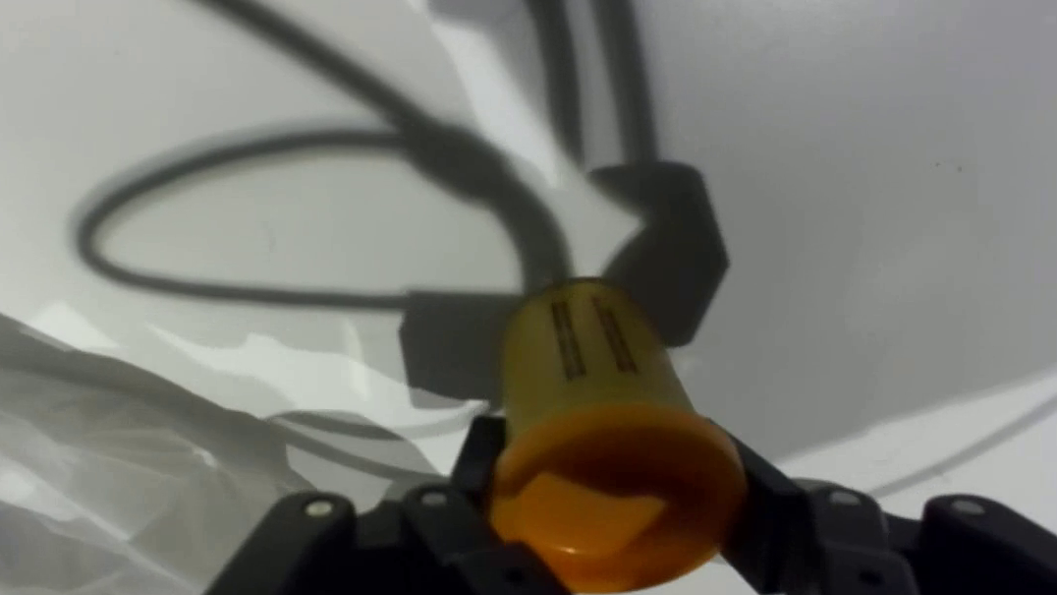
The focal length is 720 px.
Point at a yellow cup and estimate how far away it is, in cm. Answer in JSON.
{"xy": [586, 355], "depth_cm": 14.9}
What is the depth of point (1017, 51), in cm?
14.1
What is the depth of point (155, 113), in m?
0.149
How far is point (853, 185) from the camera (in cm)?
16.1
